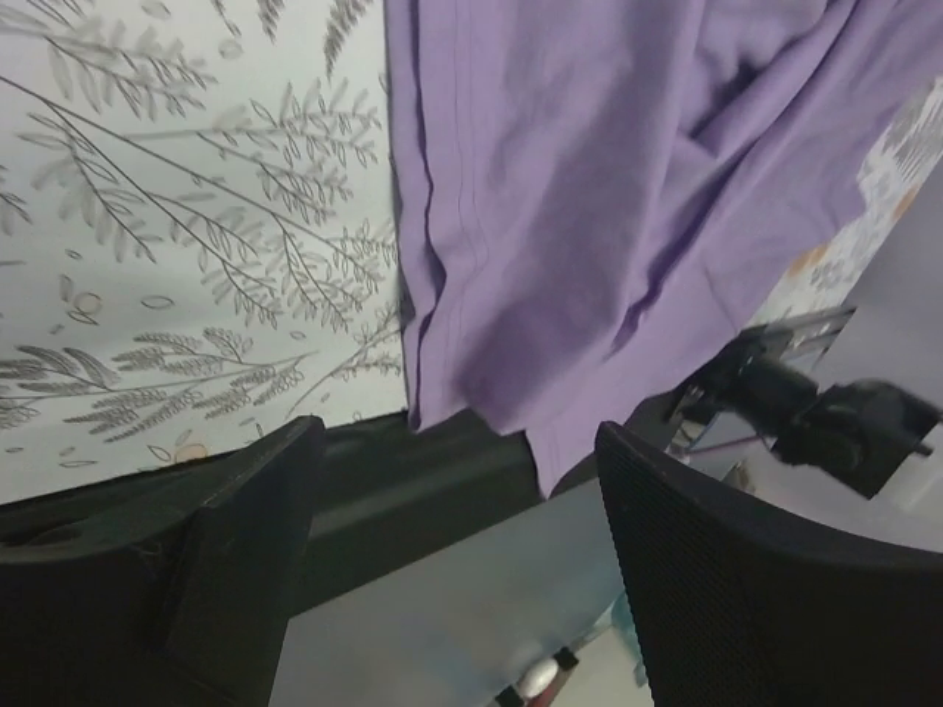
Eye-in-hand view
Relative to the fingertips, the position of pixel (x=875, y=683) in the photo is lower.
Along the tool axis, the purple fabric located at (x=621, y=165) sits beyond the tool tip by 10.5 cm.
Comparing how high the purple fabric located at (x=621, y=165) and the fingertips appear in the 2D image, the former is higher.
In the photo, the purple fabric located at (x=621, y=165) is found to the right of the gripper.
